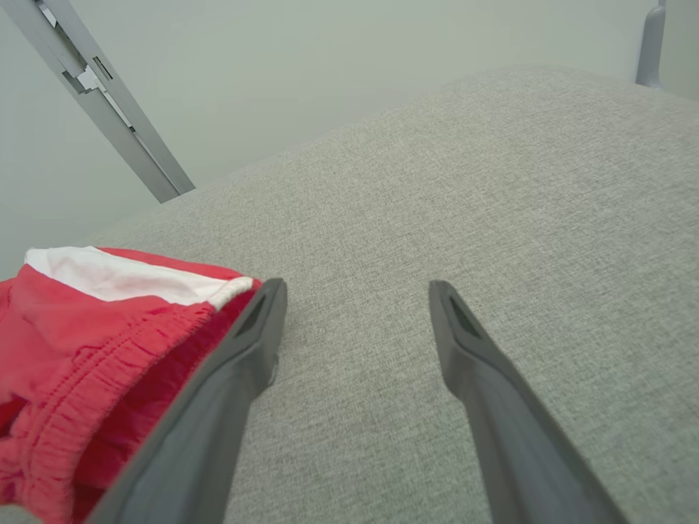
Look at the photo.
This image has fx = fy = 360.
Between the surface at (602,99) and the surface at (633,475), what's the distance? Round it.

roughly 25 centimetres

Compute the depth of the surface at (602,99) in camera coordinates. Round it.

roughly 25 centimetres

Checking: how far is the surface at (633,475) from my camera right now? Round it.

roughly 11 centimetres

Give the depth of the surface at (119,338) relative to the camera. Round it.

roughly 13 centimetres

